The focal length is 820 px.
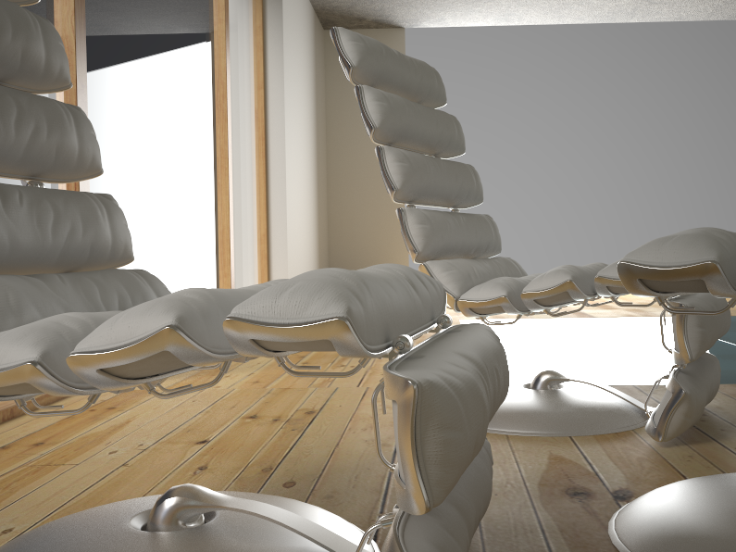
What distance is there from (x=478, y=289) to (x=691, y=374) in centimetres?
51

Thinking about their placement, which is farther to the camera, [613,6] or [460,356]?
[613,6]

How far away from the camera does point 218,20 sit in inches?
172

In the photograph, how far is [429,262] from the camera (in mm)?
1914

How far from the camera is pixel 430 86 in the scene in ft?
7.65

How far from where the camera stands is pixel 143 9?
3.25 metres

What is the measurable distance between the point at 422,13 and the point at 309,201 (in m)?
1.97

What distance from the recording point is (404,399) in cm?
74

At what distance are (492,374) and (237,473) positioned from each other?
0.73m

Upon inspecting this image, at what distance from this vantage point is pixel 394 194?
6.41 ft

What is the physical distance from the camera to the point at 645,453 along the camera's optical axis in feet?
5.34

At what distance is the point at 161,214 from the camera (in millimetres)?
3421

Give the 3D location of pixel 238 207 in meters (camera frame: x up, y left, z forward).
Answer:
(0.40, 0.74, 4.75)

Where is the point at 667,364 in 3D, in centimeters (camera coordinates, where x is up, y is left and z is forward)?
(-31, -106, 285)

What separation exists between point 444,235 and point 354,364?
1.15 meters

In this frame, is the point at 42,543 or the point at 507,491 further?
the point at 507,491

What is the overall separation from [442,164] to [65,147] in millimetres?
1100

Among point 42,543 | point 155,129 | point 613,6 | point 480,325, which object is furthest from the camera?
point 613,6

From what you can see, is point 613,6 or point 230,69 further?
point 613,6

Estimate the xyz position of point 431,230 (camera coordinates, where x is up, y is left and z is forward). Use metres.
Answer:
(0.11, -0.15, 1.95)

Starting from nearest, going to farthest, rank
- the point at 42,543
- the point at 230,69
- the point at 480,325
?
the point at 42,543, the point at 480,325, the point at 230,69

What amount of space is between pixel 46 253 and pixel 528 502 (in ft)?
2.73

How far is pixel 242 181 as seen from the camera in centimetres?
485
